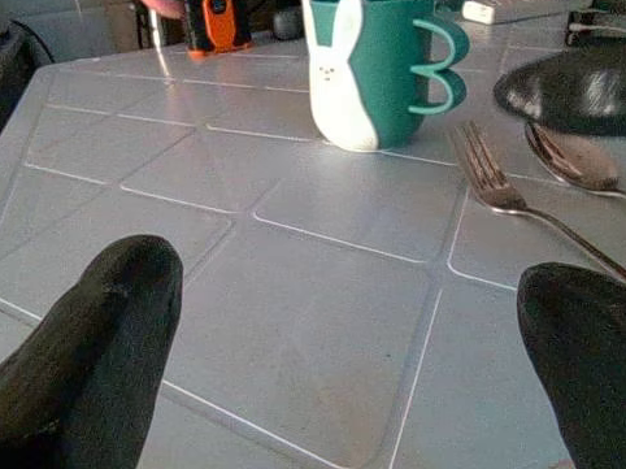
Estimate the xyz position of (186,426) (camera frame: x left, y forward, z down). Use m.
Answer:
(0.041, 0.168, 0.062)

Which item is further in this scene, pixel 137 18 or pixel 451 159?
pixel 137 18

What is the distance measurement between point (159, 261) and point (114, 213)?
0.734 ft

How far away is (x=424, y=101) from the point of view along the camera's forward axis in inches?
12.46

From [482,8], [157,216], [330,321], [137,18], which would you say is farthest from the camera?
[137,18]

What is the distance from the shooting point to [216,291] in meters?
0.23

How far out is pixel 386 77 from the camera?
0.30 metres

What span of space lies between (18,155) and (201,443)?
0.33 meters

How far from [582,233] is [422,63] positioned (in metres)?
0.13

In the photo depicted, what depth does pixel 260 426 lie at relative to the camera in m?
0.17

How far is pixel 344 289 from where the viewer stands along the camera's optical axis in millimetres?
223

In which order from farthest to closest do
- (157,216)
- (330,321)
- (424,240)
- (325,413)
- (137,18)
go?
1. (137,18)
2. (157,216)
3. (424,240)
4. (330,321)
5. (325,413)

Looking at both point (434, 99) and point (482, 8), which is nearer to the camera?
point (434, 99)

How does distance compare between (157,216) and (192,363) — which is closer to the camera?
(192,363)

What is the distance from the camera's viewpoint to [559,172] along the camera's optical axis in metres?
0.28

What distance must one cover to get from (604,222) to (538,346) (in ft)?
0.62

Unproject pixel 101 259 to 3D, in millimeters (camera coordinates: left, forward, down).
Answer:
(35, 88, 4)

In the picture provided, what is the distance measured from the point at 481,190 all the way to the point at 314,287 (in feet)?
0.38

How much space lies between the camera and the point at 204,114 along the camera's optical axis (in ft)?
1.44

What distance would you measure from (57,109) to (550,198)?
0.43m

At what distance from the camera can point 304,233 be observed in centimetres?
26.3

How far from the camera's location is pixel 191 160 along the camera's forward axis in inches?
14.00

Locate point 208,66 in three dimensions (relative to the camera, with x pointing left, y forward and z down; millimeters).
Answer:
(116, 584, -185)
